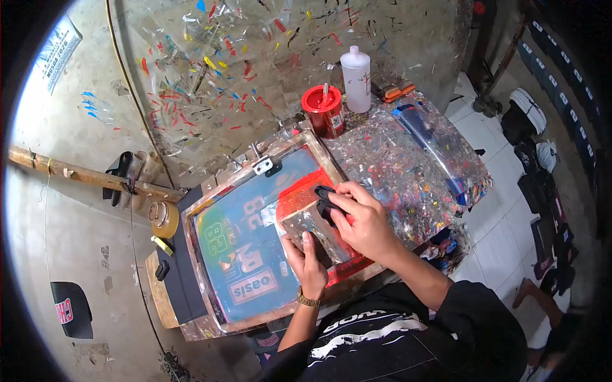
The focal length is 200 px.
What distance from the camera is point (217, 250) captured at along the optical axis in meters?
0.586

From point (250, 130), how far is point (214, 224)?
353 millimetres

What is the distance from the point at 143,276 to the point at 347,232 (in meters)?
1.012

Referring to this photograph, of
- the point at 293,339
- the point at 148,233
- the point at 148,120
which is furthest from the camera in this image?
the point at 148,233

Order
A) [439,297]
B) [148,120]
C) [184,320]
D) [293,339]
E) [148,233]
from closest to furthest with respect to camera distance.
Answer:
[439,297]
[293,339]
[148,120]
[184,320]
[148,233]

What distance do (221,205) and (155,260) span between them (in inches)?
18.69

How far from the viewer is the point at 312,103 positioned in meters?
0.560

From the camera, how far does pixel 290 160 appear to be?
618mm

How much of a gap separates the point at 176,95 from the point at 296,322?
2.072 ft

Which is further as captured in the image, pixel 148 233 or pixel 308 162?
pixel 148 233

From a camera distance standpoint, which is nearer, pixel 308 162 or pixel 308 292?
pixel 308 292

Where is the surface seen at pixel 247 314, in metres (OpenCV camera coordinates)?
(-0.184, 0.359, 0.489)

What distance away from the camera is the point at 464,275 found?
32.70 inches

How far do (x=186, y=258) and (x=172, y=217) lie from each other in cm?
18.1

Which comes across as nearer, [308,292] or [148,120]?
[308,292]

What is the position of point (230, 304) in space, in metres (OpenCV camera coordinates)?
(-0.246, 0.347, 0.516)

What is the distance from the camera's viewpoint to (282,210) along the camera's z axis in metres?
0.562

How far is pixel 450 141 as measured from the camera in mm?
494

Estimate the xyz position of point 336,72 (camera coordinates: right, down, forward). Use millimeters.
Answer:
(94, -410, 565)

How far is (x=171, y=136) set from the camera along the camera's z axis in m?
0.501

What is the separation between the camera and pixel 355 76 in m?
0.466

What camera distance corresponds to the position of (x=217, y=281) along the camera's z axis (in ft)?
1.813

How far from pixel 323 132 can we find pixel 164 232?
731 millimetres
